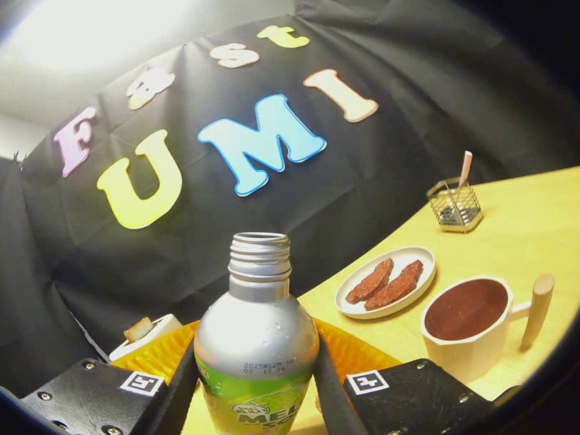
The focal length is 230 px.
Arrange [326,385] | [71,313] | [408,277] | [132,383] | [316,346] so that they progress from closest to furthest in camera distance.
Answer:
[132,383]
[326,385]
[316,346]
[408,277]
[71,313]

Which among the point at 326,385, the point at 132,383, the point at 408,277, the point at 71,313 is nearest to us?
the point at 132,383

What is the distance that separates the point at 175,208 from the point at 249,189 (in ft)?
0.77

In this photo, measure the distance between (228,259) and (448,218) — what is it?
583mm

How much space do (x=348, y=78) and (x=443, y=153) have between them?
504 mm

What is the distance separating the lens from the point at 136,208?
0.63m

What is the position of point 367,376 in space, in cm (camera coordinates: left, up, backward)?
(-3.3, -6.8, -6.6)

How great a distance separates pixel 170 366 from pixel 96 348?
38.90 inches

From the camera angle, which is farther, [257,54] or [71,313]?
[257,54]

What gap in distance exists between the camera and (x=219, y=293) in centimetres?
62.9

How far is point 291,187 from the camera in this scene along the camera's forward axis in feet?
2.25

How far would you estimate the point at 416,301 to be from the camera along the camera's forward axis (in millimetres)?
293

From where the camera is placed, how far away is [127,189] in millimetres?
632

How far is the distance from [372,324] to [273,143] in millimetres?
622

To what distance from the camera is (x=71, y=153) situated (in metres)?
0.63

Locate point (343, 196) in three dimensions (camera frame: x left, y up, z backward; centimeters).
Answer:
(-16.5, 7.3, -69.8)

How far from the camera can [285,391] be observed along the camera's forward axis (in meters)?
0.08

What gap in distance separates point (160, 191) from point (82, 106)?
2.615ft

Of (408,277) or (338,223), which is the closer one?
(408,277)

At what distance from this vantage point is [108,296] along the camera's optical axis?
0.58 metres

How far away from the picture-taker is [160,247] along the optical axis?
2.048ft

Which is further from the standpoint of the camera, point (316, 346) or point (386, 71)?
point (386, 71)

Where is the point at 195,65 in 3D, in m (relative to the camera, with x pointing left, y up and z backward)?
(0.363, 0.751, -0.727)
